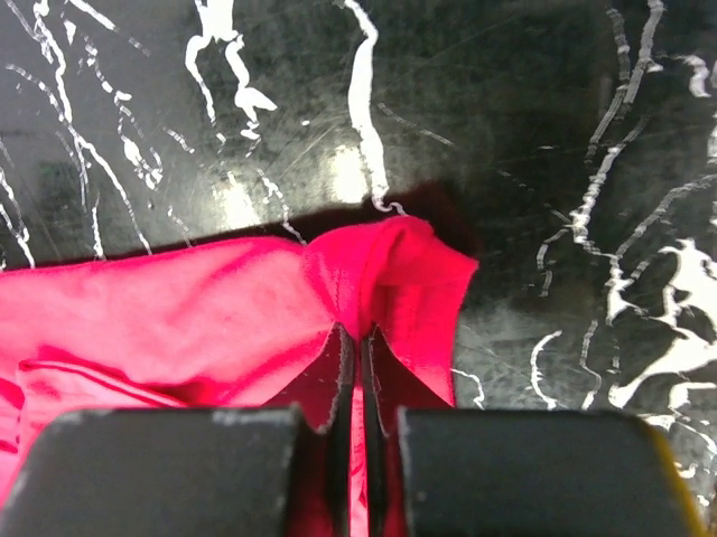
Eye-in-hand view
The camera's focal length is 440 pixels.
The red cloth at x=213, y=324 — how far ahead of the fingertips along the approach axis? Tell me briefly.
About 13 millimetres along the axis.
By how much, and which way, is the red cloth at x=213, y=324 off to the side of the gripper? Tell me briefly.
Something like 56 millimetres to the left.
